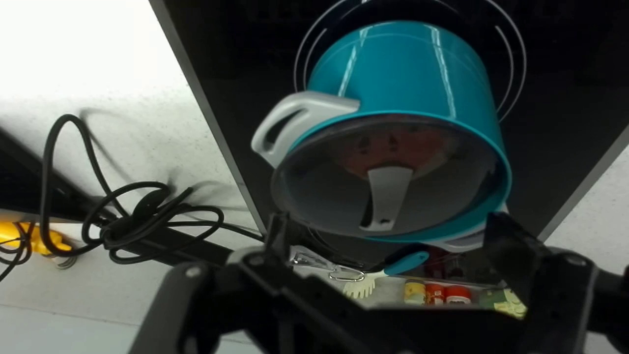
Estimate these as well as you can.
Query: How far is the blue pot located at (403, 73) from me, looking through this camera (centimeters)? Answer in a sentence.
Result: The blue pot located at (403, 73) is at a depth of 16.1 centimeters.
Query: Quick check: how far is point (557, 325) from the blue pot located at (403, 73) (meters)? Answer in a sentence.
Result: The segment joining point (557, 325) and the blue pot located at (403, 73) has a length of 0.115 meters.
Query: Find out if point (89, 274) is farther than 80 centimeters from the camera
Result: No
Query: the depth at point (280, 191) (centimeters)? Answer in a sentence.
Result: The estimated depth of point (280, 191) from the camera is 18.7 centimeters.
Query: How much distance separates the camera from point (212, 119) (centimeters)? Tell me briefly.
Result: Point (212, 119) sits 28.8 centimeters from the camera.
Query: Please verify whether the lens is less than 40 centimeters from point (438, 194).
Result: Yes
